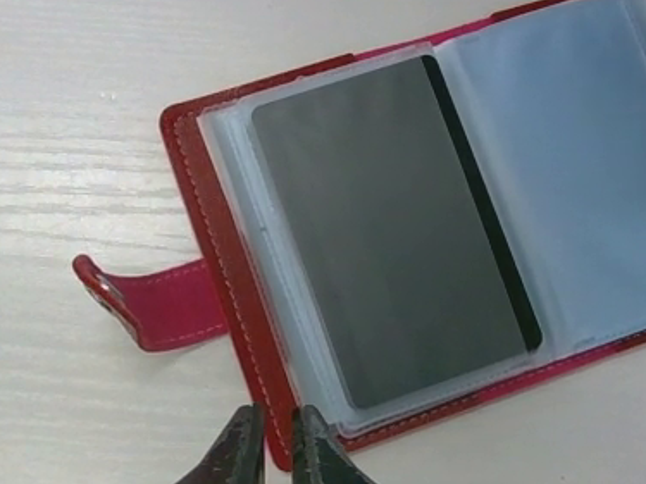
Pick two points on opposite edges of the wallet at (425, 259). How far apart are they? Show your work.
Physical size ≈ 10.6 cm
Endpoints: (351, 55), (478, 405)
Size in the image = √((478 − 351)² + (405 − 55)²) = 372 px
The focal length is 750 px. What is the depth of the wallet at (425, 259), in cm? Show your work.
Distance = focal length × physical size / size in the image = 750 × 10.6 / 372 = 21.4 cm
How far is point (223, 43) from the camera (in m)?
0.211
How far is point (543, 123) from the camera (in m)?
0.217
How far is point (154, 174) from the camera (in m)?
0.204
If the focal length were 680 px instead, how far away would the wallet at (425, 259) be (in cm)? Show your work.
Distance = focal length × physical size / size in the image = 680 × 10.6 / 372 = 19.4 cm
